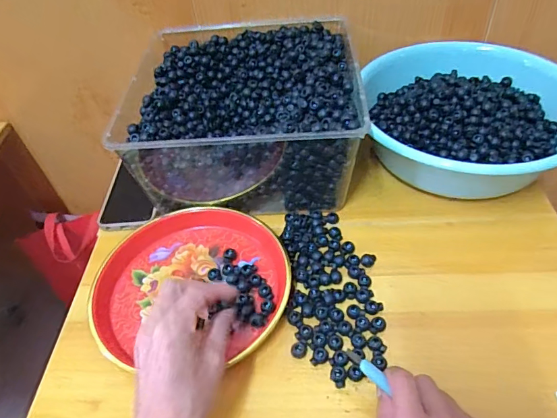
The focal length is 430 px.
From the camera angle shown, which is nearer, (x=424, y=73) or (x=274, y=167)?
(x=274, y=167)

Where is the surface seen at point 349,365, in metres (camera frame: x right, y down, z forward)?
(0.070, 0.153, 0.418)

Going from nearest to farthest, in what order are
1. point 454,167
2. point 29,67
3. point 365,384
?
point 365,384
point 454,167
point 29,67

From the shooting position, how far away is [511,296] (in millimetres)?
451

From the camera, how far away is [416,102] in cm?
55.4

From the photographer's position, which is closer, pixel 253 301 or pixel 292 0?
pixel 253 301

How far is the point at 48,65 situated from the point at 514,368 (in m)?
0.856

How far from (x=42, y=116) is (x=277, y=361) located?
672 millimetres

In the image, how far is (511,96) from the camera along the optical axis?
58.5 cm

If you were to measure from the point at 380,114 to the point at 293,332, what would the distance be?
1.028 feet

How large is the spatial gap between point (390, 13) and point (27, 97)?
638mm

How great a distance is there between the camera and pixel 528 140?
0.532 meters

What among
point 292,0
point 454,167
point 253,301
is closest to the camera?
point 253,301

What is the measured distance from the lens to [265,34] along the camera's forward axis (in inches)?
23.86

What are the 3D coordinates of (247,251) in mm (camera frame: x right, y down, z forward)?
(-37, 52, 520)

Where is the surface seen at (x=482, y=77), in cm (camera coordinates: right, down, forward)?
(29.7, -19.2, 62.1)

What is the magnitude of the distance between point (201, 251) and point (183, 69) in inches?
10.55

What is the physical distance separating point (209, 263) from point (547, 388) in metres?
0.367

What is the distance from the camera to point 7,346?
92.0 cm

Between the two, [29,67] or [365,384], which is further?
[29,67]

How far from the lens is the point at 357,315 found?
1.486 ft

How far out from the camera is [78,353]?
47.0 cm

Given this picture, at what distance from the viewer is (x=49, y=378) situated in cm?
44.2
